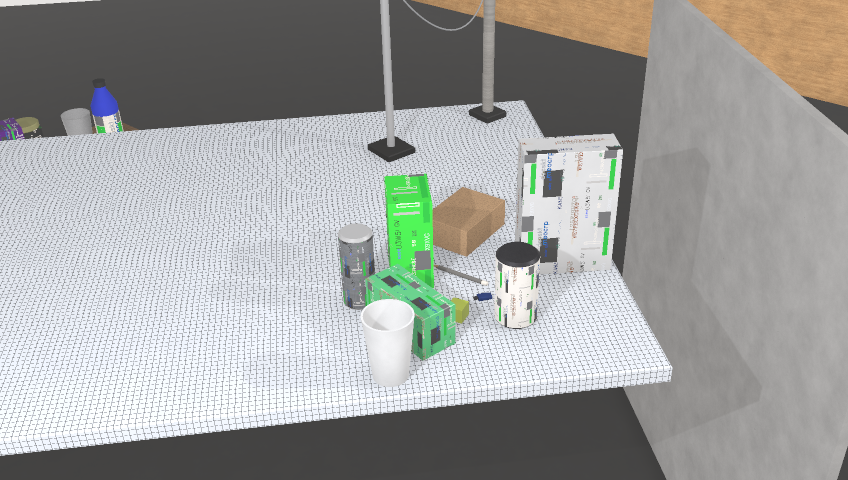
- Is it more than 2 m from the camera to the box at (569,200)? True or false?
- false
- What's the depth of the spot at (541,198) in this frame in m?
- It's roughly 1.44 m from the lens.
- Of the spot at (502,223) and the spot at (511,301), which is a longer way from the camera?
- The spot at (502,223), it's more distant.
